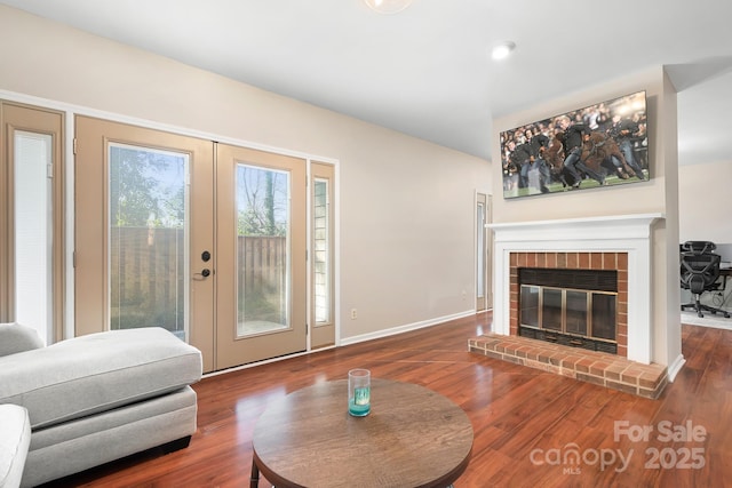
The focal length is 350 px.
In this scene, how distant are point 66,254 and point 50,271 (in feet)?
0.45

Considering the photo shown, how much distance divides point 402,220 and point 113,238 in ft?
10.3

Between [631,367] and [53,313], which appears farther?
[631,367]

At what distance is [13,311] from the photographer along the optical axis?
2162 mm

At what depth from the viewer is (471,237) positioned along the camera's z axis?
5.69 meters

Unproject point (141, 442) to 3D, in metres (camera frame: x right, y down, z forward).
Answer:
(-1.15, 1.02, 1.77)

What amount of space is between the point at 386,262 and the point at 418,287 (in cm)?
72

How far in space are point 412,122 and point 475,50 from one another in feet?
5.21

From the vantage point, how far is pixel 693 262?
516 centimetres

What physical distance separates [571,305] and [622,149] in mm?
1518

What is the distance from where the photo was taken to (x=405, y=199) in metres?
4.65

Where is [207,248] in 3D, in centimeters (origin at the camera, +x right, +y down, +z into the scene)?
(-137, 4, 300)

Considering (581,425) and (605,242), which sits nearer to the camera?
(581,425)

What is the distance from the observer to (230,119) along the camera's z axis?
10.3 feet

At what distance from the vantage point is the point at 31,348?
1.88 meters

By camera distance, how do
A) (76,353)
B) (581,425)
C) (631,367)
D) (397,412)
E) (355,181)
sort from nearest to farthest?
(397,412)
(76,353)
(581,425)
(631,367)
(355,181)

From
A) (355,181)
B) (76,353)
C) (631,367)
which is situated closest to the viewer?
(76,353)

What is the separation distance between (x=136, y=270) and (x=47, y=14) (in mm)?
1781

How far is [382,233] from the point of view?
4.39 m

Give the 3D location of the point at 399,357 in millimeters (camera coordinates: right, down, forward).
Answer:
(347, 1165, 3559)

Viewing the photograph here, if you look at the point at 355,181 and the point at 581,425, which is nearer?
the point at 581,425

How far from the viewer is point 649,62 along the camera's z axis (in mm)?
2822

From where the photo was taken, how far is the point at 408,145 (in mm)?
4707
